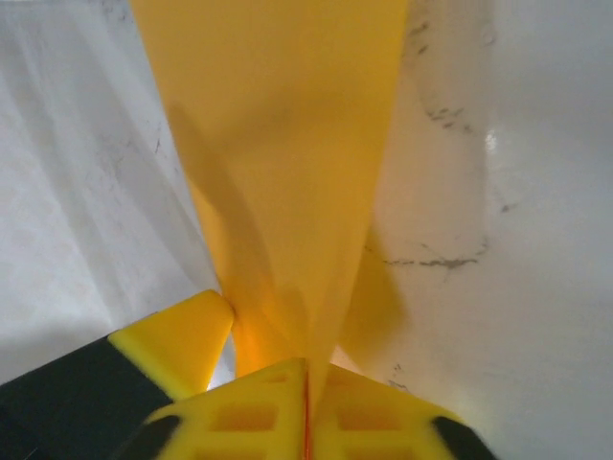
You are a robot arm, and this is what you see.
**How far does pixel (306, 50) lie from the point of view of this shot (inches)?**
Estimated at 2.5 inches.

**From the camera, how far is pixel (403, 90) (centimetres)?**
Roughly 5.5 centimetres.

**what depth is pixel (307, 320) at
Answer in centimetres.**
It's 10.1 centimetres away.

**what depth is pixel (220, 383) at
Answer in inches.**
Roughly 8.2 inches from the viewpoint.

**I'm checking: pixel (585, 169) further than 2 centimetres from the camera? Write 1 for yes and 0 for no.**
1

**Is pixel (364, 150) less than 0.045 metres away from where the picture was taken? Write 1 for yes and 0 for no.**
0

